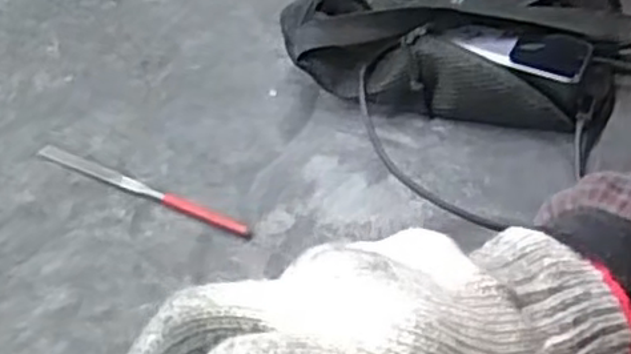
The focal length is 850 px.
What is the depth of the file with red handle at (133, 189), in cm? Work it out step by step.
Opposite edges: (40, 148), (252, 233)
Physical size ≈ 15.5 cm
Size in pixels = sqrt((252 - 40)^2 + (233 - 148)^2) = 228 px
Depth = focal length * physical size / size in pixels = 850 * 15.5 / 228 = 57.8 cm
